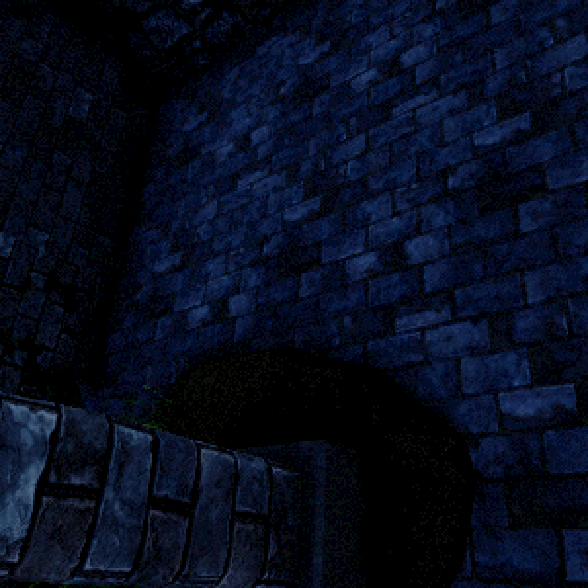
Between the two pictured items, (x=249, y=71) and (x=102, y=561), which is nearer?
(x=102, y=561)

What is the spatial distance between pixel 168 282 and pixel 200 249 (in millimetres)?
395

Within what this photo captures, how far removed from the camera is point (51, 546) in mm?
2042

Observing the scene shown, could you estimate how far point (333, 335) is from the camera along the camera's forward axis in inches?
148

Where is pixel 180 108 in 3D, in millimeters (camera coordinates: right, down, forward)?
(-1149, -1915, 6199)

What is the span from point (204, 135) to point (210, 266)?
4.91ft

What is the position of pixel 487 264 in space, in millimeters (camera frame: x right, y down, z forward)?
(998, -168, 3186)

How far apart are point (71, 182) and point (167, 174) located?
2.79 feet

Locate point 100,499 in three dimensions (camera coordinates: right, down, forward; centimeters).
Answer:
(-62, 64, 218)

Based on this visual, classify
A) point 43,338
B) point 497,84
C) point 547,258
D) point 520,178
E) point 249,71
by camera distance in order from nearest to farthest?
point 547,258
point 520,178
point 497,84
point 43,338
point 249,71

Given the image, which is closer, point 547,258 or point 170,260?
point 547,258

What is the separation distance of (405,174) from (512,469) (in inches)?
70.9

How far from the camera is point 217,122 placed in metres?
5.59

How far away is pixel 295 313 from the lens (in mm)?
4034

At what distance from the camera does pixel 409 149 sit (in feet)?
12.6

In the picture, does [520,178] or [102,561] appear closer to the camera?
[102,561]

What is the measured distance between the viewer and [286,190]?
454cm

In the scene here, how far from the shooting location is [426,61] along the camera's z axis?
13.1 feet

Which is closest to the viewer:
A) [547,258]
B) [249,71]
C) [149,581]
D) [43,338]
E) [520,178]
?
[149,581]

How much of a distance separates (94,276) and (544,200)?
3904mm

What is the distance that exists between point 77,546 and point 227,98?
4.37 meters

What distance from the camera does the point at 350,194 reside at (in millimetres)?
4057

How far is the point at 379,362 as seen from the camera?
3.46m
